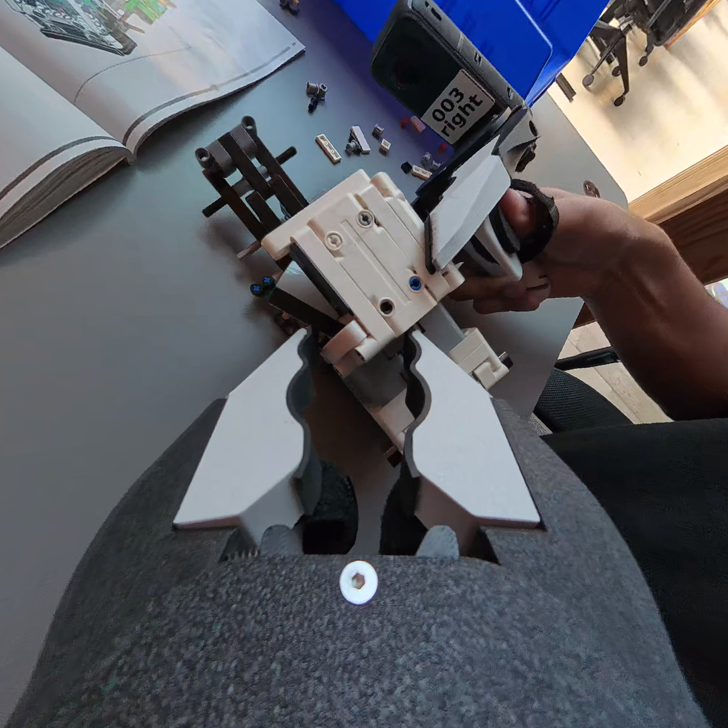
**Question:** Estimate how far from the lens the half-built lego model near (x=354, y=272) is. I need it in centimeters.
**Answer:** 12.7

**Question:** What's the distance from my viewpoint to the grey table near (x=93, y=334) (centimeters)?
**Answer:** 16.6

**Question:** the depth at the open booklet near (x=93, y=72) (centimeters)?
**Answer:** 18.1

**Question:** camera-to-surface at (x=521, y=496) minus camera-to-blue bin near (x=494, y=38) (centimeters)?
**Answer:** -18.3

